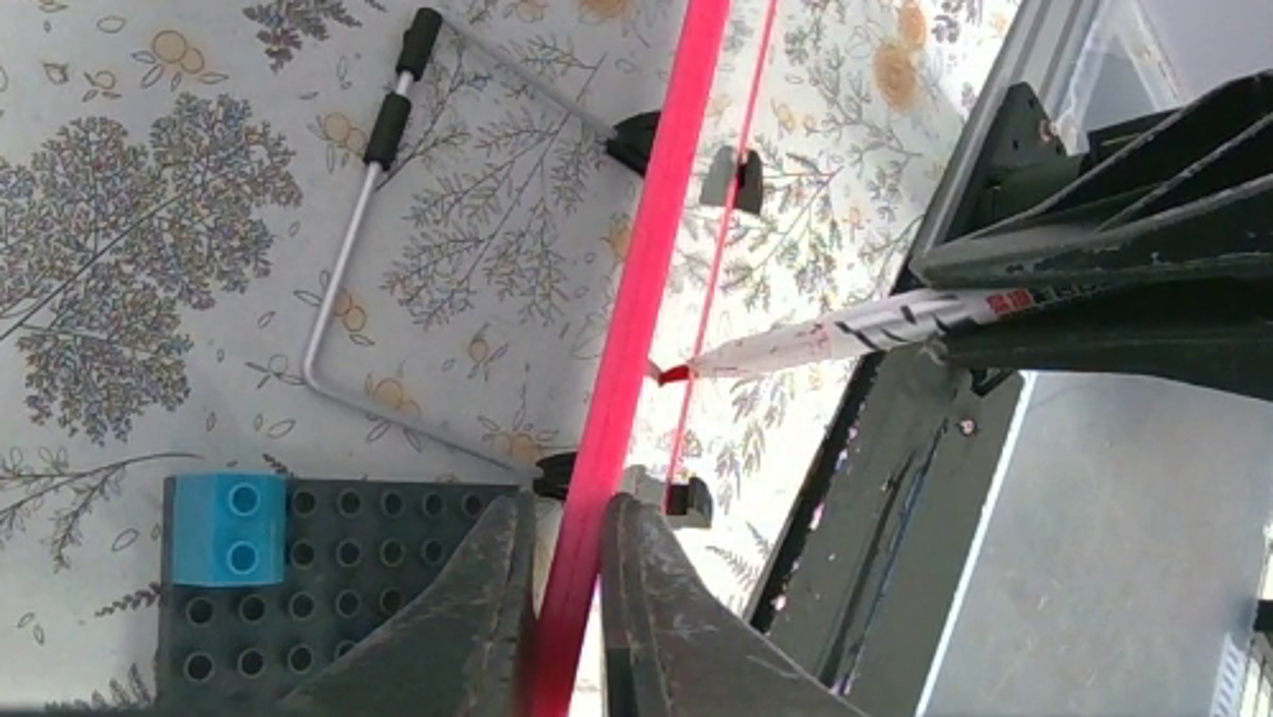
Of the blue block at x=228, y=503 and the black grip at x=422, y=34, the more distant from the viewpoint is the black grip.
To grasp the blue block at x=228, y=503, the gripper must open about 0.033 meters.
